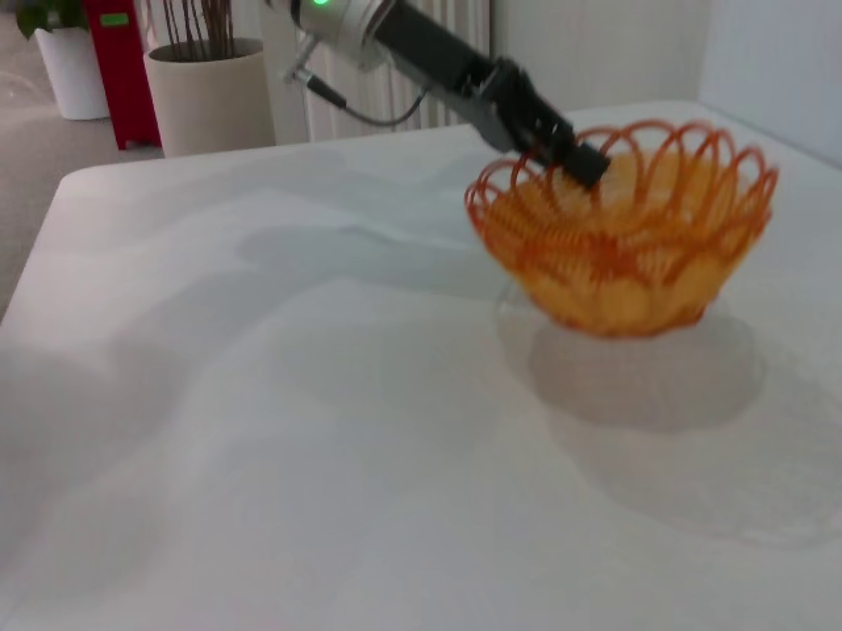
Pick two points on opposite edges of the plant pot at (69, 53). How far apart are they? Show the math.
Physical size: about 34.5 cm
Opposite edges: (62, 29), (83, 118)
Size in the image = sqrt((83 - 62)^2 + (118 - 29)^2) = 91 px
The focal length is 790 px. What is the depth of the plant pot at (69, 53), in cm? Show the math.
Depth = focal length * physical size / size in the image = 790 * 34.5 / 91 = 299.5 cm
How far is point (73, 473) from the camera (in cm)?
34.0
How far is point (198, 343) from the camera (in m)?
0.43
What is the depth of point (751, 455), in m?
0.33
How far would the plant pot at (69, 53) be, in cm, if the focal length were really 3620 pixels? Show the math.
Depth = focal length * physical size / size in the image = 3620 * 34.5 / 91 = 1372.4 cm
